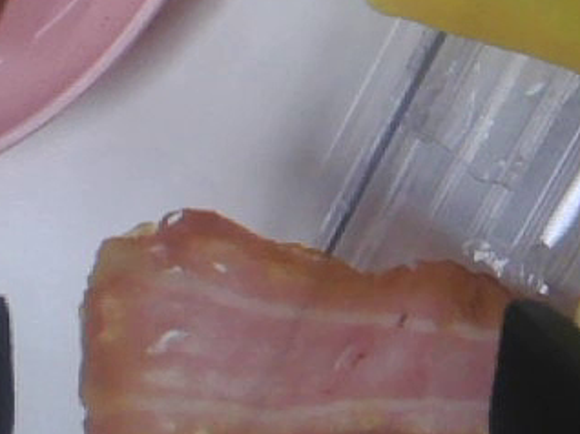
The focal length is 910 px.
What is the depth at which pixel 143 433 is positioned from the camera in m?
0.163

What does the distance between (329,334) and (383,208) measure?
0.054 m

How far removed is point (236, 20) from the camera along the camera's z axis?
0.213 metres

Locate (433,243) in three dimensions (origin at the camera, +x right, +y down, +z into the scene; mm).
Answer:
(35, 6, 224)

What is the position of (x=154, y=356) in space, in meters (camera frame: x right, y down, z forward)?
(-0.023, 0.024, 0.158)

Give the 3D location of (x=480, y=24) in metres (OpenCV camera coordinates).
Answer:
(0.034, -0.034, 0.161)

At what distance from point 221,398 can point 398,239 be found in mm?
74

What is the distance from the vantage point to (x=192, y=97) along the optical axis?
0.219 m

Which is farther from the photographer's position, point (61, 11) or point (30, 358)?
point (30, 358)

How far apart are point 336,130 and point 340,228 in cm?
2.5

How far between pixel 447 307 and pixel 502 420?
79mm

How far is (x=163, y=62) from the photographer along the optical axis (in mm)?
217

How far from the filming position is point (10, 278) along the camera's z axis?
233 mm

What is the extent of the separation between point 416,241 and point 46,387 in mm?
103

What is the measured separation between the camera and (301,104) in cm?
21.8

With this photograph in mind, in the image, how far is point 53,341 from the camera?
0.237 metres

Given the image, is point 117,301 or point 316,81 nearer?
point 117,301

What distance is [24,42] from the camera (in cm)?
20.7

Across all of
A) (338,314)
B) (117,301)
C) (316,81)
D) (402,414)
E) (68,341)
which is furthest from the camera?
(68,341)

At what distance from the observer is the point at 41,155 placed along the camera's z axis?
0.736ft

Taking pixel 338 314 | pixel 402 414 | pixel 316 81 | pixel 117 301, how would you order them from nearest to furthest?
pixel 117 301
pixel 338 314
pixel 402 414
pixel 316 81

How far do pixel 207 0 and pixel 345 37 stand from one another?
34 mm

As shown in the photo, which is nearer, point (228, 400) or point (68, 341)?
point (228, 400)
